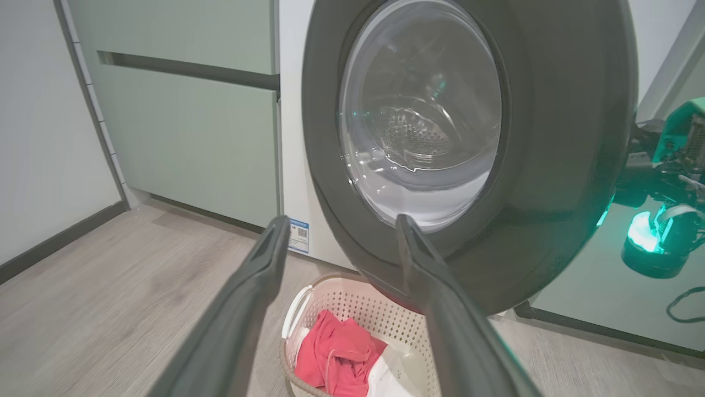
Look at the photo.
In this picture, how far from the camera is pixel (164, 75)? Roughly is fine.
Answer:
Around 62 cm.
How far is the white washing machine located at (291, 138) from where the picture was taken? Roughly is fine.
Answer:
Around 60 cm.
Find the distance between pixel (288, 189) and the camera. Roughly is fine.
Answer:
Around 68 cm.
